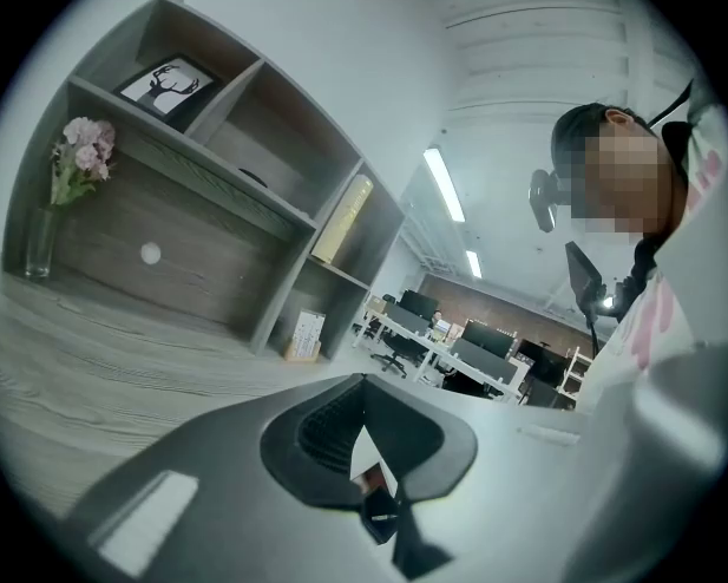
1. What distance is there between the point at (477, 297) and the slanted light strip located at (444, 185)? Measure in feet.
About 12.2 feet.
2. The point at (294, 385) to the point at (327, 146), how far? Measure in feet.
About 1.9 feet.
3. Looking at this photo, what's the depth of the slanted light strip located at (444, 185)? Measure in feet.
About 5.6 feet.
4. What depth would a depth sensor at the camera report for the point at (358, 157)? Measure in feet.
About 1.2 feet.
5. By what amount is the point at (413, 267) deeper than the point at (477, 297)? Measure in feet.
About 2.8 feet.
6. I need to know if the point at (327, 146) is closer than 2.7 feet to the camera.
Yes.
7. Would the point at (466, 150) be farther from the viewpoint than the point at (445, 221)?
No.
